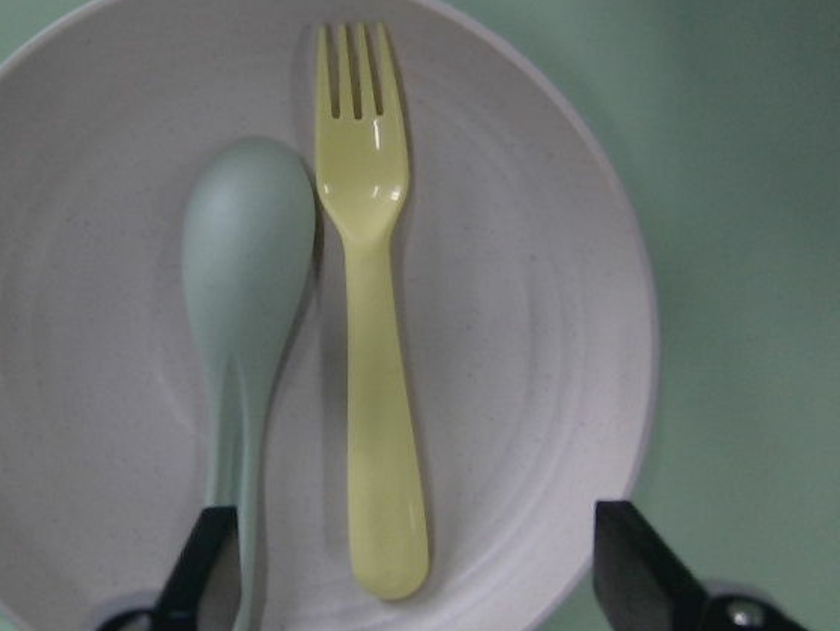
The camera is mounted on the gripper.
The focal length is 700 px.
<question>Which way is the plate at (57, 366) from the fingertips, left or right, and how far in m? No need to be exact.</question>
<answer>0.10 m left to line up with the plate at (57, 366).</answer>
<question>how far is the plate at (57, 366) in front of gripper along the direction its pointing
Report lengths in m. No need to be exact.</question>
<answer>I'd say 0.04 m.</answer>
<question>The plate at (57, 366) relative to the end effector axis, up/down, as seen from the wrist camera in m? No need to be exact.</question>
<answer>Nudge it 0.03 m up.</answer>
